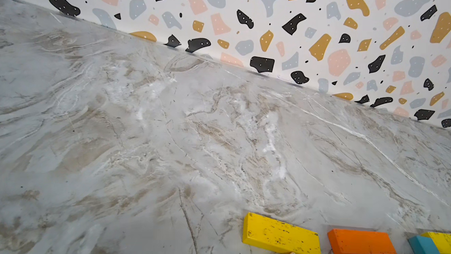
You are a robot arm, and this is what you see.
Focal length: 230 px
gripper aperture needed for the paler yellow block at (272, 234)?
~3.3 centimeters.
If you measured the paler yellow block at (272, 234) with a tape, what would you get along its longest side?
~9.3 centimeters.
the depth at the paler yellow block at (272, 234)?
~25.5 centimeters.
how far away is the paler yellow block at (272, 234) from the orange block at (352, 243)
~10.9 centimeters.
